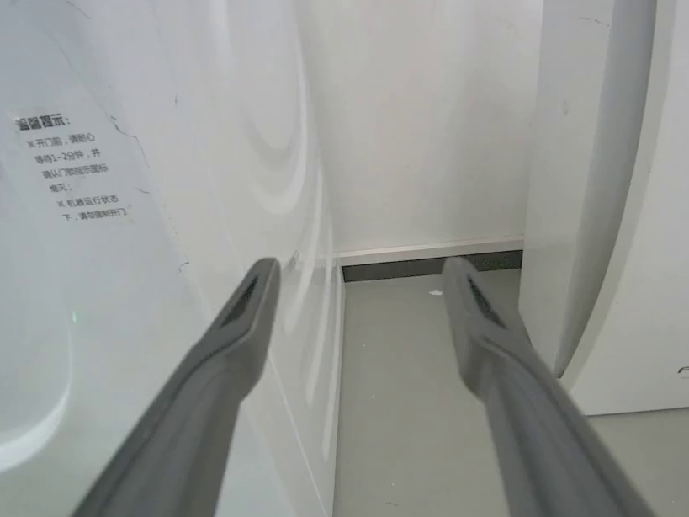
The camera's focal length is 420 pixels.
The z-distance from the camera to point (x=82, y=132) is 6.4 inches.
Of the two, point (x=257, y=166) and point (x=533, y=294), the farther is point (x=533, y=294).
From the viewpoint of this photo, point (x=340, y=322) is 27.4 inches away.
distance from point (x=257, y=166) to point (x=340, y=322) is roughly 16.5 inches
